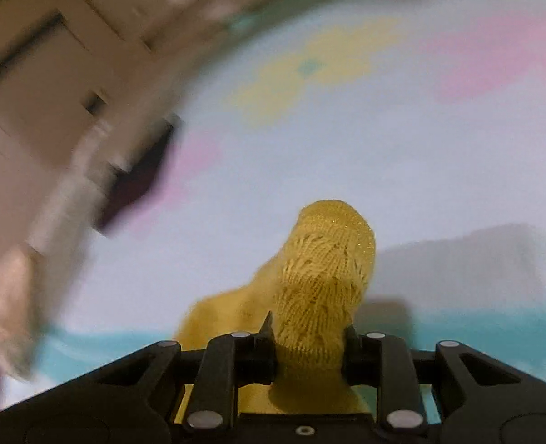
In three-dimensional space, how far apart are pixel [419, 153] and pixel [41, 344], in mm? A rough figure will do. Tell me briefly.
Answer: About 729 millimetres apart.
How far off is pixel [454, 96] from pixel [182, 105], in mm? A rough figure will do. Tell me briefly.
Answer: Just about 705 millimetres.
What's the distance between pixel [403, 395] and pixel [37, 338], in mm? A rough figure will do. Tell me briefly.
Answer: Just about 729 millimetres.
